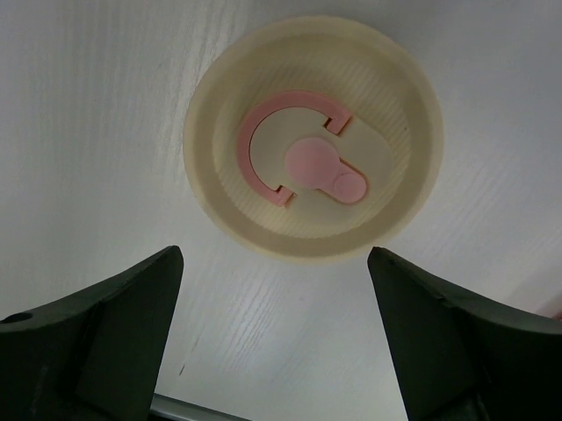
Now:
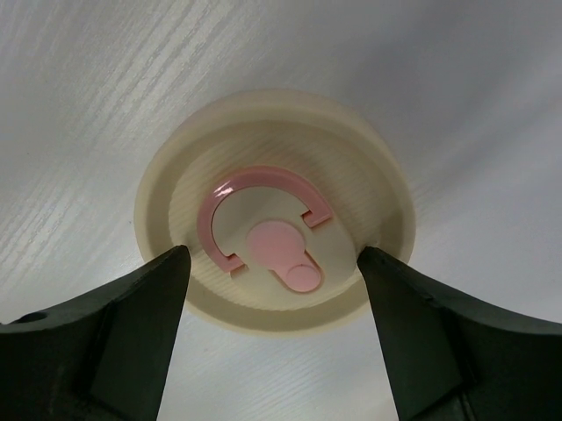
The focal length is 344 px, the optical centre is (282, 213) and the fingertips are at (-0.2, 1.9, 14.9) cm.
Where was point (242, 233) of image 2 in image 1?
[280, 162]
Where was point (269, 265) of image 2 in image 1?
[314, 185]
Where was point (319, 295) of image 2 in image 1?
[372, 200]
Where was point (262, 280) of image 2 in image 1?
[313, 202]
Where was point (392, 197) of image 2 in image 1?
[401, 75]
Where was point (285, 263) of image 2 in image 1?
[328, 178]
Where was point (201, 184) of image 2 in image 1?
[231, 133]
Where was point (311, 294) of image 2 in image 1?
[363, 201]
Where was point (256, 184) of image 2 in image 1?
[274, 110]
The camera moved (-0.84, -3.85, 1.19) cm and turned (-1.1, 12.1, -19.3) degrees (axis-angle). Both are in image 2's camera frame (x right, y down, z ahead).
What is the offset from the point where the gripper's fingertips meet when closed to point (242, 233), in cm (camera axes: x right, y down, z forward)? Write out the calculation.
In image 1: (280, 162)
Lens distortion: small
Without the rotation = (280, 162) rotated by (1.1, -12.1, 19.3) degrees = (226, 144)
Disparity in y = 144 - 233 = -89 px
Pixels from centre = 144 - 213 = -69 px
Depth = (focal length * move down - pixels from centre * move ahead) / disparity = (344 * (-3.85) - (-69) * 1.19) / (-89) = (-1324.4 - (-82.11)) / (-89) = -1242.29 / (-89) = 14.0 cm
Right of the camera = (x - centre x) * depth / focal length = (242 - 282) * 14.0 / 344 = -1.6 cm
Down from the camera = (y - centre y) * depth / focal length = (233 - 213) * 14.0 / 344 = 0.8 cm
Offset = (right, down, depth) - fingertips = (-1.6, 0.8, 14.0) - (-0.2, 1.9, 14.9) = (-1.4, -1.1, -0.9) cm
If I closed now, would that point be between the fingertips? maybe
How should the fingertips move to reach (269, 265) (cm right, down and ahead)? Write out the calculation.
In image 1: (314, 185)
Lens distortion: small
Without the rotation = (314, 185) rotated by (1.1, -12.1, 19.3) degrees = (251, 178)
Disparity in y = 178 - 265 = -87 px
Pixels from centre = 178 - 213 = -35 px
Depth = (focal length * move down - pixels from centre * move ahead) / disparity = (344 * (-3.85) - (-35) * 1.19) / (-87) = (-1324.4 - (-41.65)) / (-87) = -1282.75 / (-87) = 14.7 cm
Right of the camera = (x - centre x) * depth / focal length = (269 - 282) * 14.7 / 344 = -0.6 cm
Down from the camera = (y - centre y) * depth / focal length = (265 - 213) * 14.7 / 344 = 2.2 cm
Offset = (right, down, depth) - fingertips = (-0.6, 2.2, 14.7) - (-0.2, 1.9, 14.9) = (-0.4, 0.3, -0.2) cm
If I closed now, would that point be between the fingertips? yes
